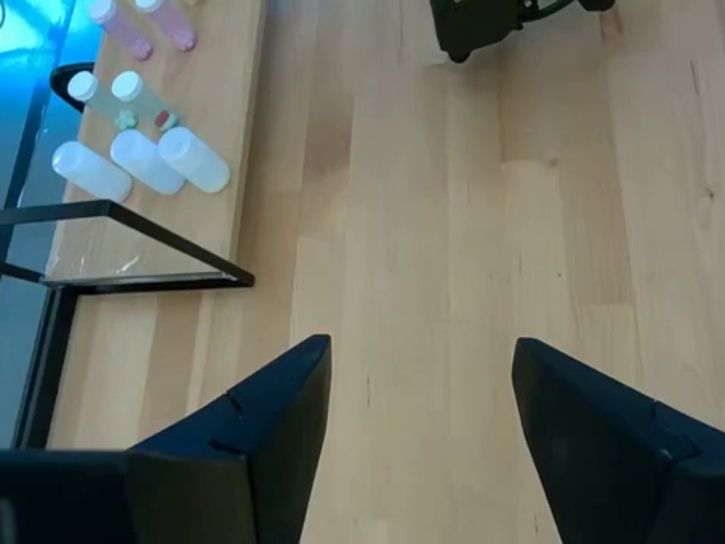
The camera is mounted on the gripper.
Estimate how far the white cap at <126, 88> sits to the left or right of the gripper tips.
A) 23.5 cm to the left
B) 23.5 cm to the right
-> A
Along the line the hand is pointing, how far ahead of the fingertips does the white cap at <126, 88> lie?
A) 19.5 cm
B) 35.9 cm
C) 66.0 cm
-> B
How far vertically does the white cap at <126, 88> sit from the gripper's forward line, in the gripper's own frame?
A) 6.5 cm down
B) 6.5 cm up
-> B
